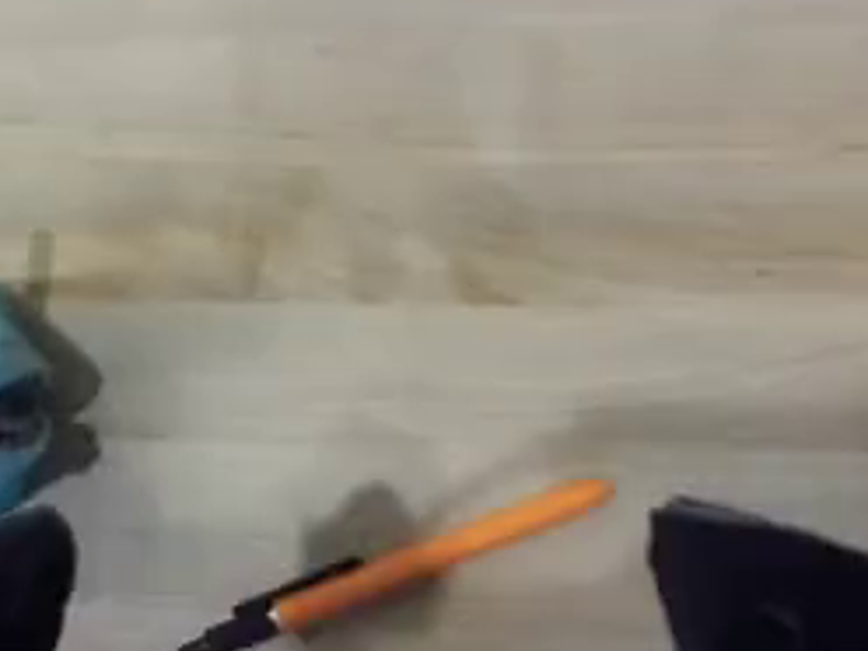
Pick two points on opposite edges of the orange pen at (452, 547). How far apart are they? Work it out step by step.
Physical span: about 14.4 cm
Edges: (181, 649), (610, 488)
Span in pixels = sqrt((610 - 181)^2 + (649 - 488)^2) = 458 px
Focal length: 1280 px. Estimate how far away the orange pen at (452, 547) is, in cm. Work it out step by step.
Depth = focal length * physical span / span in pixels = 1280 * 14.4 / 458 = 40.2 cm
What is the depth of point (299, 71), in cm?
42.4
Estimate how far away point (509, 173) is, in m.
0.41
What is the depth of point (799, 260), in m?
0.40
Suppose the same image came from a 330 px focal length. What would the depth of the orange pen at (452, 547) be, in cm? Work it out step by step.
Depth = focal length * physical span / span in pixels = 330 * 14.4 / 458 = 10.4 cm
